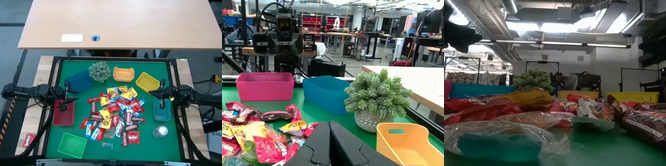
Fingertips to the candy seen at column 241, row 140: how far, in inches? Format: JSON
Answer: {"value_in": 11.8}
